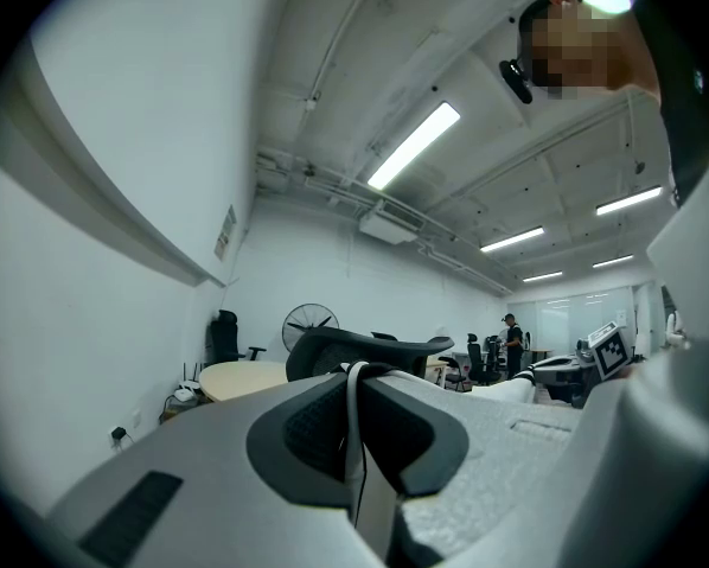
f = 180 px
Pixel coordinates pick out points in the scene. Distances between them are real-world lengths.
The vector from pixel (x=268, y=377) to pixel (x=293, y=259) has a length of one hundred ninety-one centimetres.
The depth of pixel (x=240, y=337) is two hundred fifteen centimetres.
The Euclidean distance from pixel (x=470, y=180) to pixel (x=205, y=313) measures four hundred eleven centimetres.
